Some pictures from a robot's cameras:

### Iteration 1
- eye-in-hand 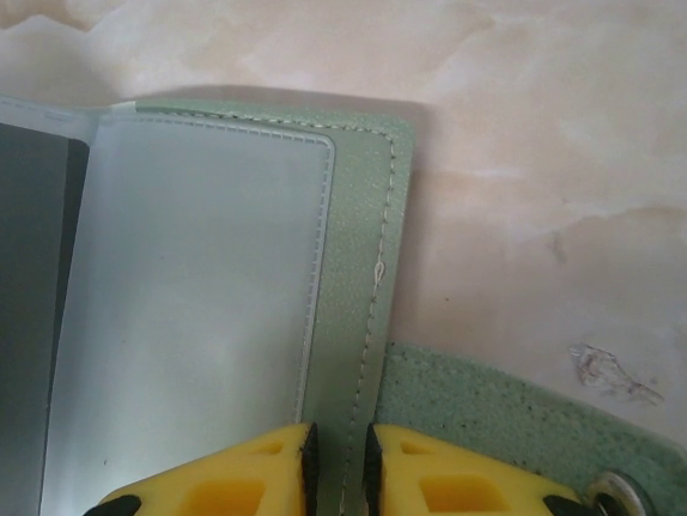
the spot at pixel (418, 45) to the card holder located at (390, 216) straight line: 0.03 m
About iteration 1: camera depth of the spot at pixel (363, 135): 0.09 m

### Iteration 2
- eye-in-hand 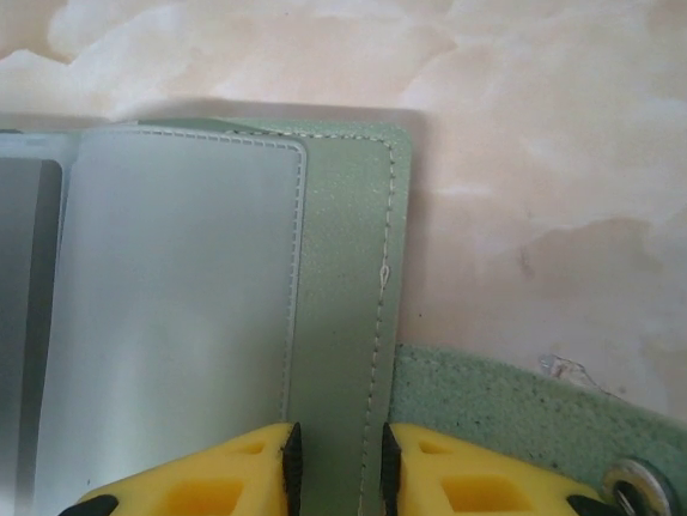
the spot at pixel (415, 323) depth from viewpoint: 0.09 m
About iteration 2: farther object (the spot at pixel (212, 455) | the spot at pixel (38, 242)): the spot at pixel (38, 242)
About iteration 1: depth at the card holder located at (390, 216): 0.09 m
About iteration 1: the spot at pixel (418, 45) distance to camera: 0.09 m
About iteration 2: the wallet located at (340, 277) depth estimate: 0.09 m
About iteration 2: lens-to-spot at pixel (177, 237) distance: 0.10 m
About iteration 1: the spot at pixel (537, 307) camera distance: 0.09 m
